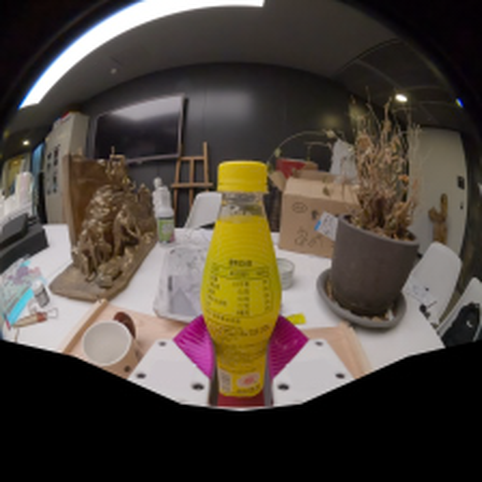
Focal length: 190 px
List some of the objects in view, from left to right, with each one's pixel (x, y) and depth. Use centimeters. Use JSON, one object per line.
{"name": "white cup", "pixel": [108, 345], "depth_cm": 19.7}
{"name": "bronze sculpture", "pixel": [112, 233], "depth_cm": 49.6}
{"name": "black television", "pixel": [149, 130], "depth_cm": 189.7}
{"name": "wooden tray", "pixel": [149, 328], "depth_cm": 31.5}
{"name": "white plastic bottle", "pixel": [164, 211], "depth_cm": 64.2}
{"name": "wooden easel", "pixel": [175, 186], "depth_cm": 218.6}
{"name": "white chair", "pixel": [205, 209], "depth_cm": 168.6}
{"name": "cardboard box", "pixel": [304, 201], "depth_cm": 63.2}
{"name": "gray plant pot", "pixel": [369, 272], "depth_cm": 30.3}

